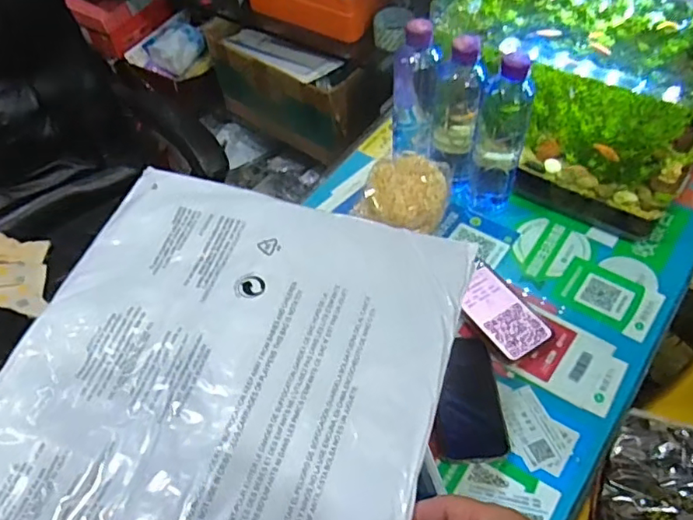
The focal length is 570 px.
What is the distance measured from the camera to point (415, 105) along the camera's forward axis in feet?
2.561

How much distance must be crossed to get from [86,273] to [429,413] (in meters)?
0.324

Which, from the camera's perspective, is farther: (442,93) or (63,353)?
(442,93)

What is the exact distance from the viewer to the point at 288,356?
1.482ft

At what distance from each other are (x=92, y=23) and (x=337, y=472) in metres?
1.573

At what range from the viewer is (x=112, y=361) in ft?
1.465

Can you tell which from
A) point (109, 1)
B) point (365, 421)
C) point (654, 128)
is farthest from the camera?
point (109, 1)

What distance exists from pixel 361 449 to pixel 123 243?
0.968ft

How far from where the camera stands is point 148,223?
541 millimetres

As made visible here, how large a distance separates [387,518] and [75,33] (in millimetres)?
1339

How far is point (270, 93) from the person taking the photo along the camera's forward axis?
56.84 inches

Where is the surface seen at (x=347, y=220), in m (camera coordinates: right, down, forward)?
(0.000, -0.034, 0.542)

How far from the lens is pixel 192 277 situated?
49.6cm

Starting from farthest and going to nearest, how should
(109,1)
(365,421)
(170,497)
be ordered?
(109,1) → (365,421) → (170,497)

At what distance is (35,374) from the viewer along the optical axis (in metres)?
0.439

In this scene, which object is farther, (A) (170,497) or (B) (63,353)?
(B) (63,353)

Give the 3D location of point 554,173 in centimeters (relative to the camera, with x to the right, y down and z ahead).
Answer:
(28.3, -11.4, 79.6)

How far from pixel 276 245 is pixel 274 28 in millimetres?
1046

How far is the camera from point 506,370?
2.191 feet

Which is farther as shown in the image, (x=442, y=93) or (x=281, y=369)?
(x=442, y=93)

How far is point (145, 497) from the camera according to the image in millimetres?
380

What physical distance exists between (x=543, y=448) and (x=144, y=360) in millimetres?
430

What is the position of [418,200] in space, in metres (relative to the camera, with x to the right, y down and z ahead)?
(0.096, -0.076, 0.779)
